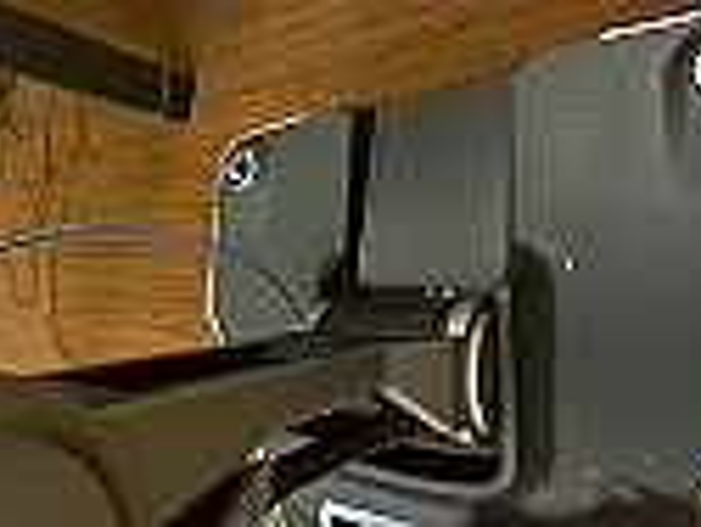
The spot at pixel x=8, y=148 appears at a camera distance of 60.5 inches.
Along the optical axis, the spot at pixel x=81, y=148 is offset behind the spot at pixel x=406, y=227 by 29.1 inches.
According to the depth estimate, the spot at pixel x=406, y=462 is 19.5 inches from the camera.
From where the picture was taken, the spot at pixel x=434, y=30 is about 30.7 inches away.
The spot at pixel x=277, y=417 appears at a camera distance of 9.5 inches.
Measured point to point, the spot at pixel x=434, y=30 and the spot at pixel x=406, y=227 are 15.1 inches apart.
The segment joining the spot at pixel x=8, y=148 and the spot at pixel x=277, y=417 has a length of 66.6 inches.
